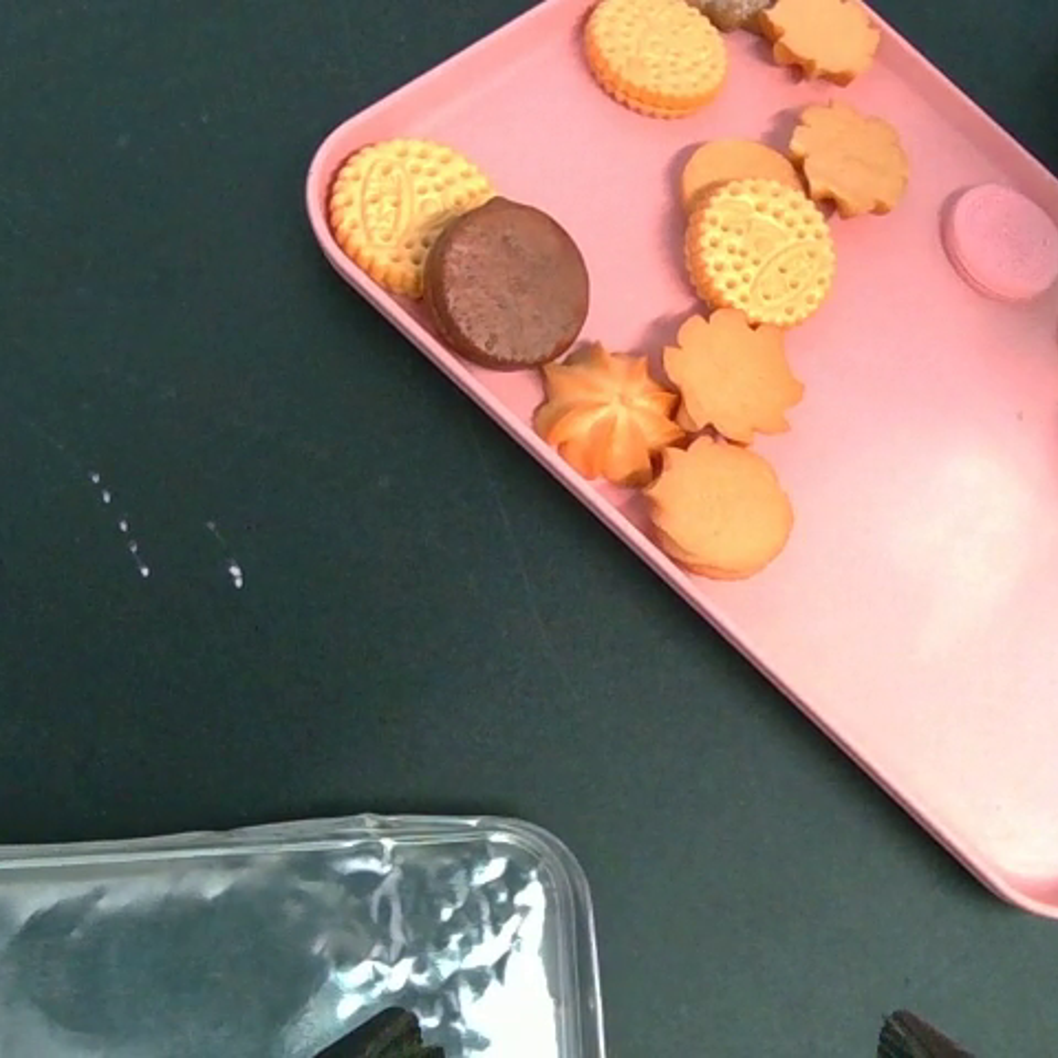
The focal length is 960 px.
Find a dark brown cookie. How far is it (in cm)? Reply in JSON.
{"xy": [503, 270], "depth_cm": 24.9}
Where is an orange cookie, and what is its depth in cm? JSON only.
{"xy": [847, 148], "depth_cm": 31.5}
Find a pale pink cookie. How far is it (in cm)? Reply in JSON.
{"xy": [1003, 243], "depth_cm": 33.3}
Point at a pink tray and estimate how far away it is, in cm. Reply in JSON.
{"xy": [1003, 618], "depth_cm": 28.8}
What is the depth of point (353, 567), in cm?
24.1
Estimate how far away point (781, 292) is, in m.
0.288
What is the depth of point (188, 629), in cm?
22.5
